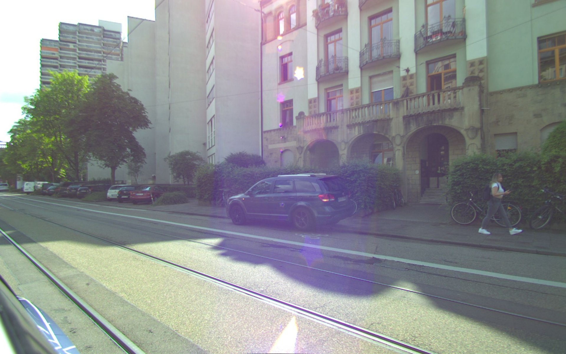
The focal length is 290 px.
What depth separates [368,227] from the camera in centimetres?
932

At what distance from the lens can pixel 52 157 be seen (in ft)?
158

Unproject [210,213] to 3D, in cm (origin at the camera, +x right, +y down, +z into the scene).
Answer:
(-338, 180, 1467)

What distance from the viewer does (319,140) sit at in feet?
58.6

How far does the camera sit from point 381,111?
15131mm

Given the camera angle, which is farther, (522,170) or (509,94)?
(509,94)

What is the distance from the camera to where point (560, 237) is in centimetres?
694

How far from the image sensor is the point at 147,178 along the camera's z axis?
44.2m

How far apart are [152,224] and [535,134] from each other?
16.1 meters

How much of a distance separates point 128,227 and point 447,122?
13611 mm

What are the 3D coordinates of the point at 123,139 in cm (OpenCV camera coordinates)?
(-1493, -341, 2821)

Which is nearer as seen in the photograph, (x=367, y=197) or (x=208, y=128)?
(x=367, y=197)

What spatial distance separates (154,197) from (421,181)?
724 inches

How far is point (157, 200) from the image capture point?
21.0 m

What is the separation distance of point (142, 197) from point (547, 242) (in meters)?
21.9

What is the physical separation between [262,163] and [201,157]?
17.7 m

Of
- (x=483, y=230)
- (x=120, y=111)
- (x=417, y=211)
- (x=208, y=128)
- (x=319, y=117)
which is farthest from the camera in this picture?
(x=208, y=128)

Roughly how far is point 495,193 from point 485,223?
81 cm

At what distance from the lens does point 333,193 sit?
8.37 metres

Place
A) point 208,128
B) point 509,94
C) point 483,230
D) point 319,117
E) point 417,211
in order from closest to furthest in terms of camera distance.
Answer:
point 483,230, point 417,211, point 509,94, point 319,117, point 208,128

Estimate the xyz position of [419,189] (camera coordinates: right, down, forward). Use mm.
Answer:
(7268, 690, 15224)

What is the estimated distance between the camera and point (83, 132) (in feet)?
96.5

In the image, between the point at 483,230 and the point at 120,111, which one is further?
the point at 120,111
